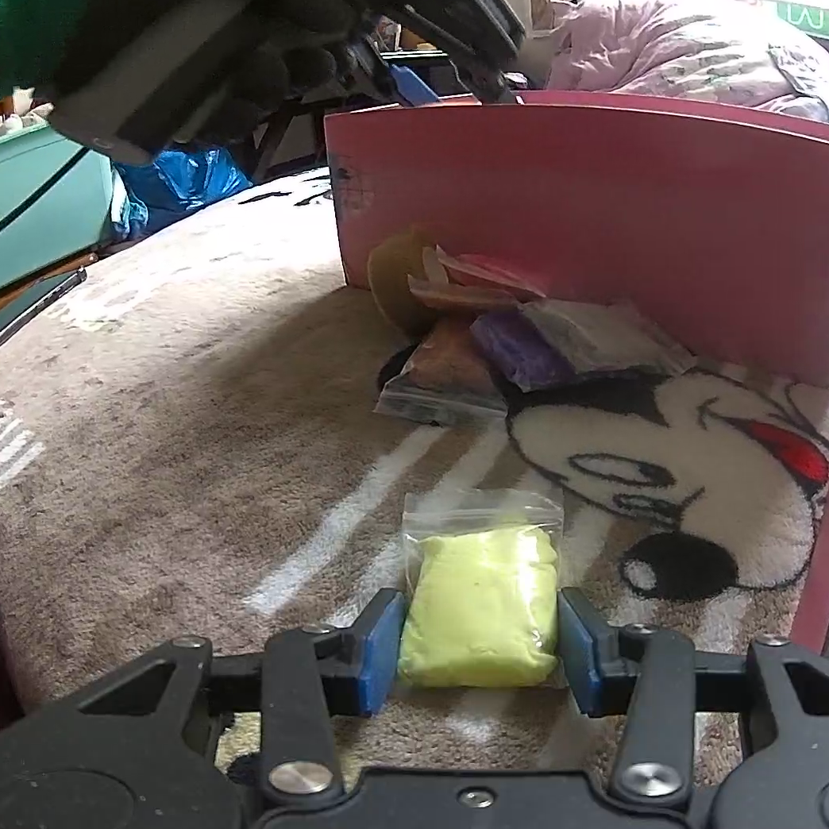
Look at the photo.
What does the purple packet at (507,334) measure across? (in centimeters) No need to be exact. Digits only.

2

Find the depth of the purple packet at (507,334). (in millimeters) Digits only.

226

